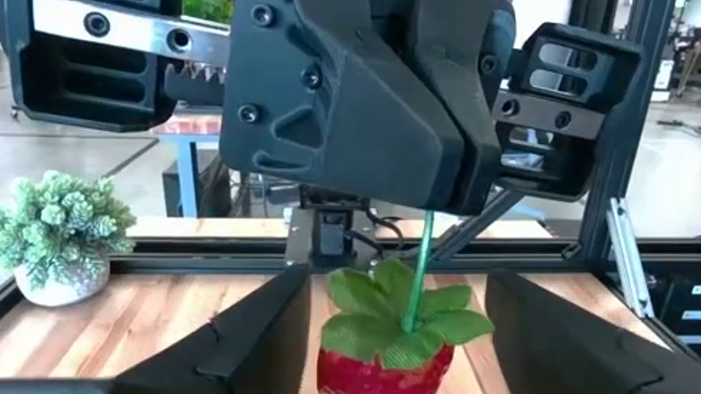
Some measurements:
Q1. Is it pixel (560, 259) or pixel (139, 119) that's closer to the camera?
A) pixel (560, 259) B) pixel (139, 119)
A1. B

Q2. Is pixel (89, 350) more than 0.78 m from where the picture was taken?
A) Yes B) No
A2. B

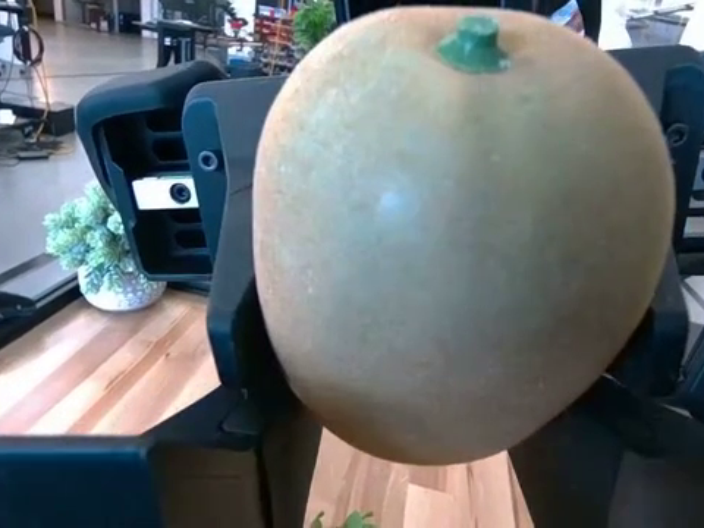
Q3. Is it pixel (405, 423) or pixel (132, 100) that's closer to the camera?
A) pixel (132, 100) B) pixel (405, 423)
A3. B

Q4. Is pixel (537, 402) more than 0.16 m from where the picture was taken?
A) Yes B) No
A4. B

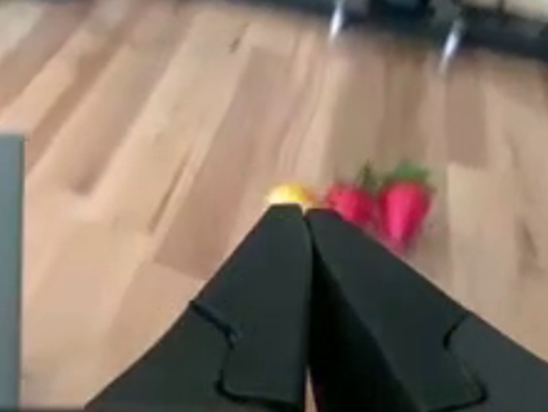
Q5. Is it pixel (437, 326) or pixel (53, 107) that's closer to the camera?
A) pixel (53, 107) B) pixel (437, 326)
A5. B

Q6. Is pixel (452, 192) more than 1 m from where the picture was taken?
A) No B) Yes
A6. A

